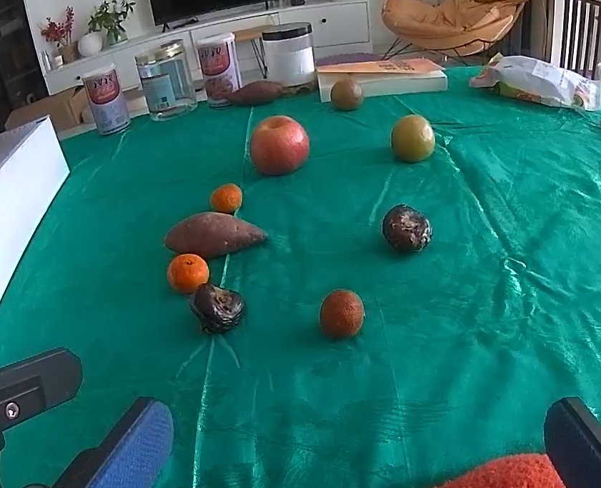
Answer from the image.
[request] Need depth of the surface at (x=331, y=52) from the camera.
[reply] ~2.80 m.
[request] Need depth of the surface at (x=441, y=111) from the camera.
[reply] ~0.59 m.
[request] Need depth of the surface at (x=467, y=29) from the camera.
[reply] ~1.73 m.
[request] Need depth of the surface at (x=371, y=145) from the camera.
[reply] ~0.53 m.
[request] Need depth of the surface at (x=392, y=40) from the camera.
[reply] ~2.76 m.
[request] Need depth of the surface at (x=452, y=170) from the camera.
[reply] ~0.45 m.
